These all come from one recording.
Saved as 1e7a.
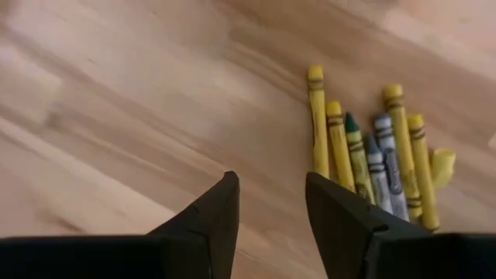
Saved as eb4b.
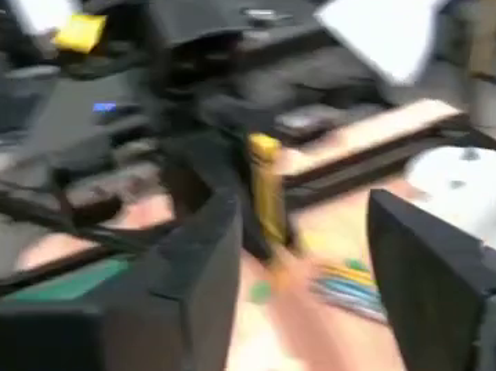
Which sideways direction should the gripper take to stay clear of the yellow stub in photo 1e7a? left
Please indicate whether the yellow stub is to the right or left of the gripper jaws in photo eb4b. left
